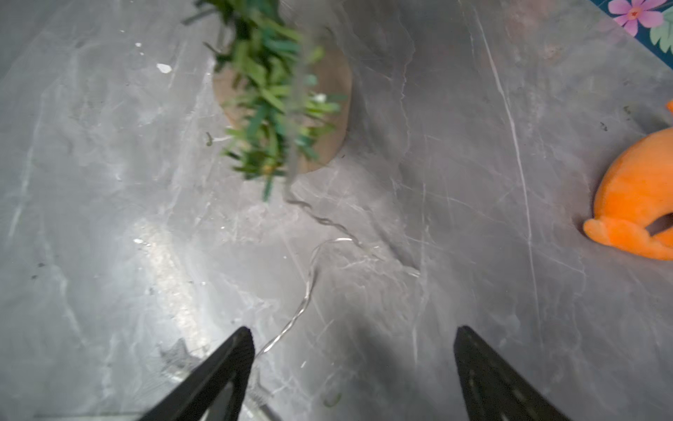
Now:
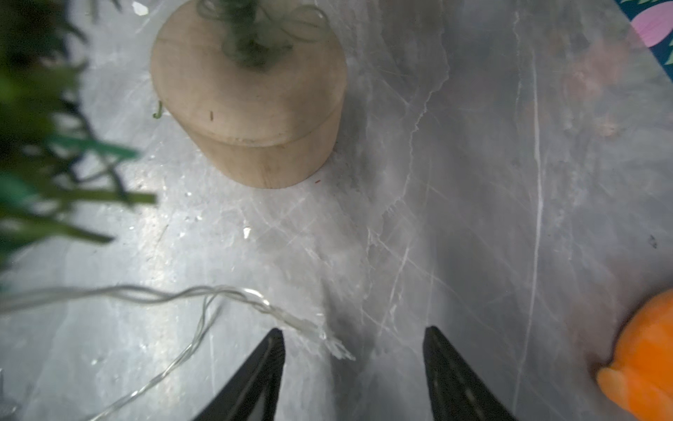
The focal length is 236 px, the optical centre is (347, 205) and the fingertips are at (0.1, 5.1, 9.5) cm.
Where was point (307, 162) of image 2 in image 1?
[332, 145]
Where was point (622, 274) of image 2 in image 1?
[586, 156]
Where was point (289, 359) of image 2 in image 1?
[365, 282]
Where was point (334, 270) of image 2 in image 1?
[377, 214]
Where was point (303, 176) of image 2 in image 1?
[332, 155]
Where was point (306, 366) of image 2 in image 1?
[379, 283]
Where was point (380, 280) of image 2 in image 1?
[411, 212]
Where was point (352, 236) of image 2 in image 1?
[381, 187]
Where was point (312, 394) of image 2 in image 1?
[389, 300]
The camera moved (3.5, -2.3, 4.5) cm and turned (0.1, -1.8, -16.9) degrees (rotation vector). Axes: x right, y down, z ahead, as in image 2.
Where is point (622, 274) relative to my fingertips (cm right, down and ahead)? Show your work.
In image 1: (586, 156)
Lens distortion: small, but non-square pixels can throw off triangulation
Estimated depth ≈ 18.6 cm
Right of the camera ≈ 21.8 cm
Down from the camera ≈ 5.1 cm
From the fingertips = (right, down, depth) − fingertips = (21.8, 5.1, 18.6) − (0.1, 5.1, 9.5) = (21.7, 0.0, 9.1) cm
Between the fingers? no
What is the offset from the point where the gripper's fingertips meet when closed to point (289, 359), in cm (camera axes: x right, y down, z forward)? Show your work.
In image 1: (365, 282)
Lens distortion: small
Without the rotation = (365, 282) rotated by (-0.1, 1.8, 16.9) degrees = (349, 286)
Parallax in y = 286 − 359 = -73 px
Pixels from centre = 286 − 205 = 81 px
Depth = (focal length × move down − pixels from centre × move ahead) ÷ parallax = (236 × (-2.3) − 81 × 4.5) ÷ (-73) = (-542.8 − 364.5) ÷ (-73) = -907.3 ÷ (-73) = 12.4 cm
Right of the camera ≈ -3.1 cm
Down from the camera ≈ 7.6 cm
From the fingertips = (right, down, depth) − fingertips = (-3.1, 7.6, 12.4) − (0.1, 5.1, 9.5) = (-3.2, 2.5, 2.9) cm
Between the fingers? no
